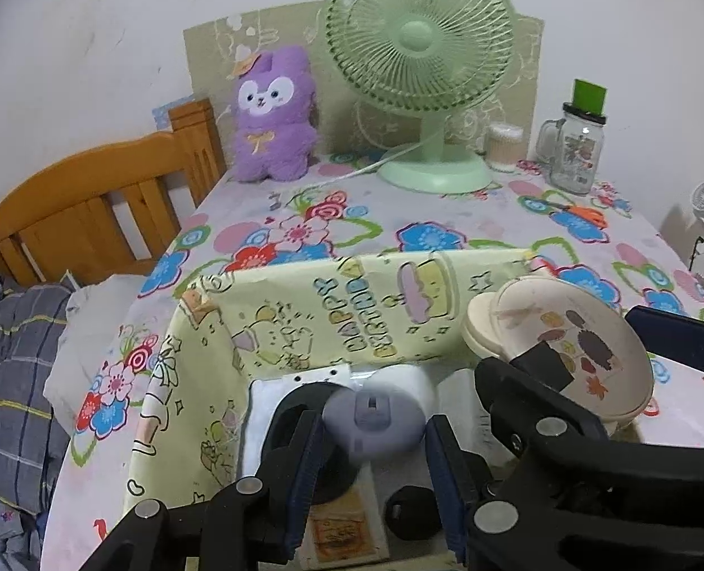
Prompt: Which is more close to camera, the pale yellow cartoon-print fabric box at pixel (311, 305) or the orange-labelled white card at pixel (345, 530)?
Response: orange-labelled white card

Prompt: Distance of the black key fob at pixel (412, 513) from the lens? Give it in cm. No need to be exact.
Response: 15

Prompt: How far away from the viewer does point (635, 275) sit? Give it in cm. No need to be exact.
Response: 30

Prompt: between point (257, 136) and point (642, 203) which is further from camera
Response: point (642, 203)

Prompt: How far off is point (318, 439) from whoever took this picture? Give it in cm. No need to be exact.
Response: 10

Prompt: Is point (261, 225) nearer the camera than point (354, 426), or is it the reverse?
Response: point (354, 426)

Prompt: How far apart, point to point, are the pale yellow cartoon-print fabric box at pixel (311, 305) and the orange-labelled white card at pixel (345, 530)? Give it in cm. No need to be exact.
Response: 12

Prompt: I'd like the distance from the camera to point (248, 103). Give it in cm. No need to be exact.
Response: 45

